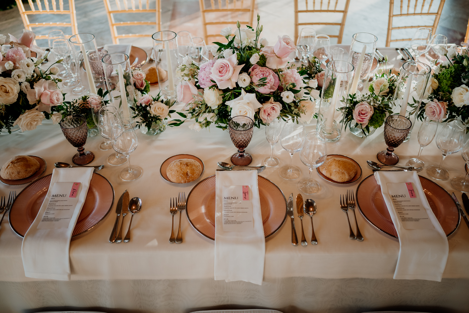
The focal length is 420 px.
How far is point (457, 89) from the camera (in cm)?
144.2
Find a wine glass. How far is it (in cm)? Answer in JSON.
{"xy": [292, 145], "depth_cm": 141.8}
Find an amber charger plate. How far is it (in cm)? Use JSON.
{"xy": [85, 217], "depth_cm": 128.2}
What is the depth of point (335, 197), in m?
1.37
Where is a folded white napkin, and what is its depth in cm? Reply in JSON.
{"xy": [239, 243], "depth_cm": 119.3}
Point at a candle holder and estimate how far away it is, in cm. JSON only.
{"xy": [334, 99], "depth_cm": 149.5}
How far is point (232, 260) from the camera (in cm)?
120.3
